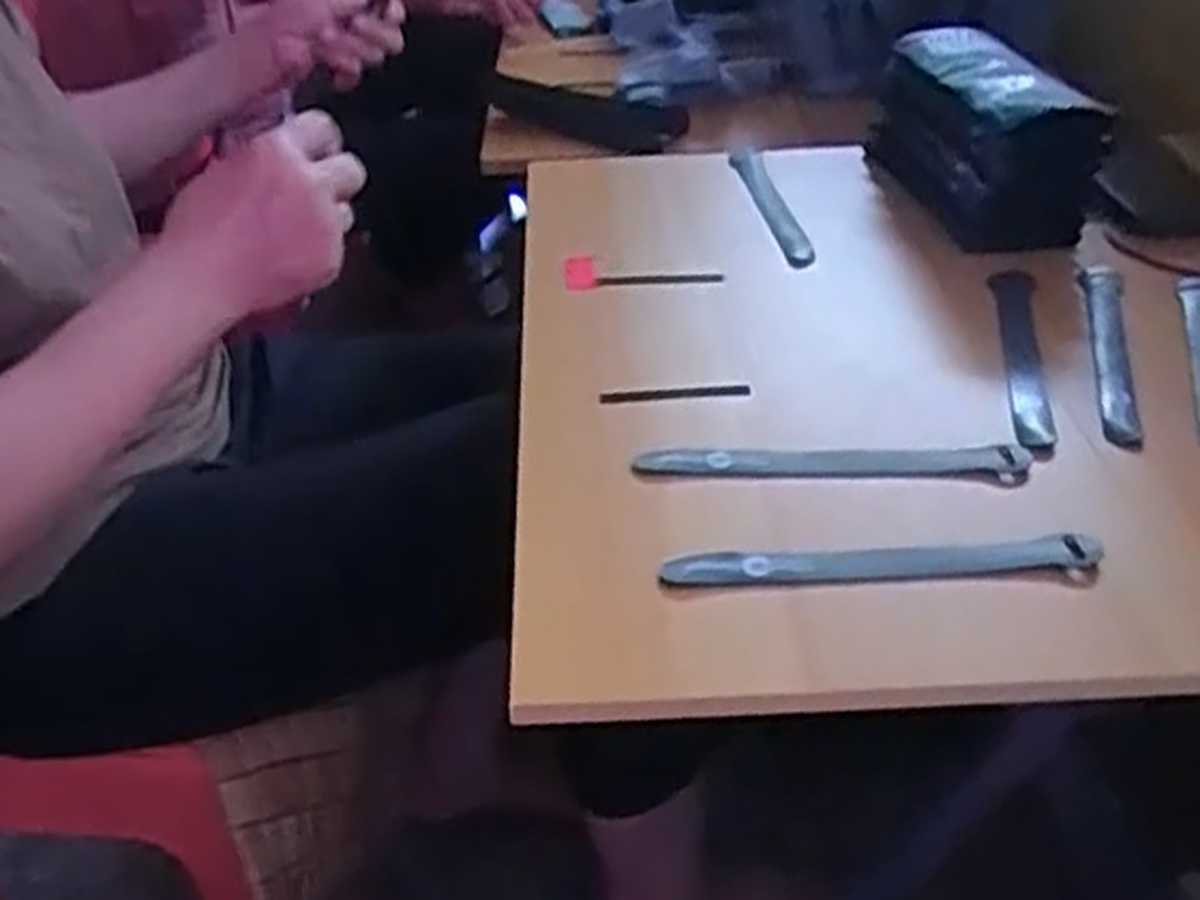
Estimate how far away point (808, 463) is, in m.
0.595
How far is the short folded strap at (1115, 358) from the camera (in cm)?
71.9
